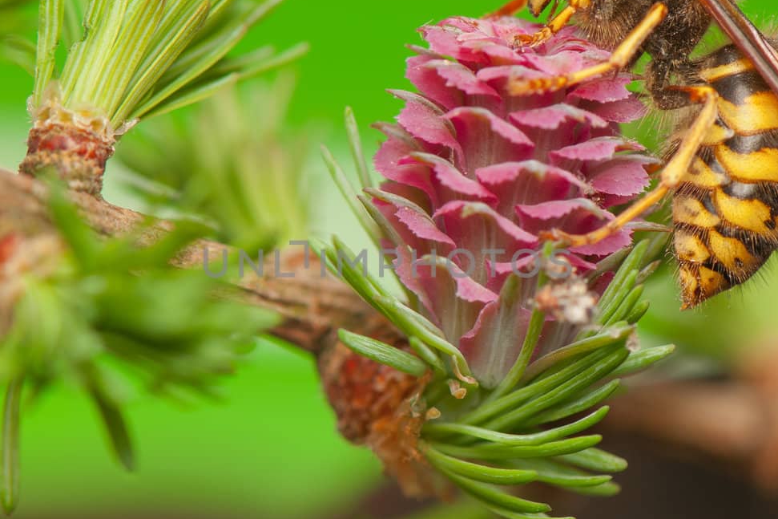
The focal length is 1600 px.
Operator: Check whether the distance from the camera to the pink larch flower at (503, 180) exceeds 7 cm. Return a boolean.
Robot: false
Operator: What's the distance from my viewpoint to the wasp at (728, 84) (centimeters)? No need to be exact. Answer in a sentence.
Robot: Looking through the camera, the wasp at (728, 84) is about 6 cm away.
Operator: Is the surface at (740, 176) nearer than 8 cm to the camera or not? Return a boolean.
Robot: true
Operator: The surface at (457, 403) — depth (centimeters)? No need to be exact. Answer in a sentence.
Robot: From the viewpoint of this photo, the surface at (457, 403) is 5 cm away.
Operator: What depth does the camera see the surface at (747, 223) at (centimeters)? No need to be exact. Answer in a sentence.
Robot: The range from the camera to the surface at (747, 223) is 6 cm.
